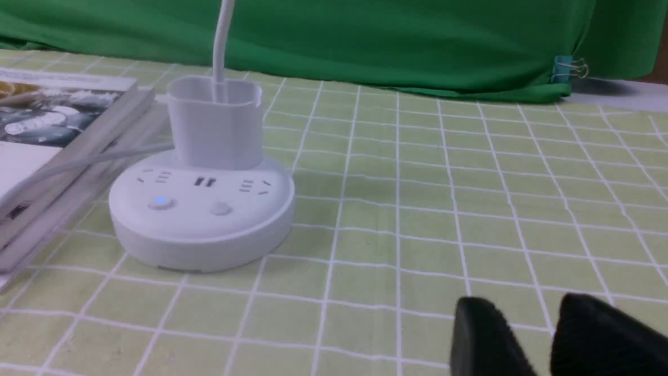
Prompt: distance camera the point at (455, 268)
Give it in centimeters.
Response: 37.5

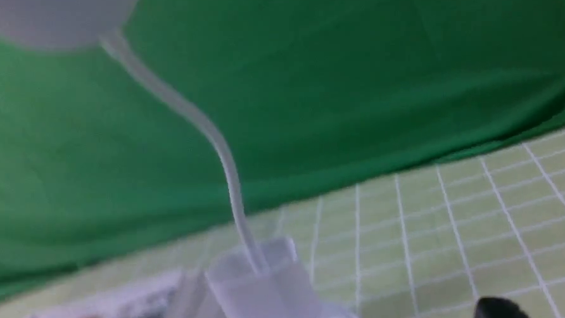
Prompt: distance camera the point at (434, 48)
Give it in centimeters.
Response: 64.0

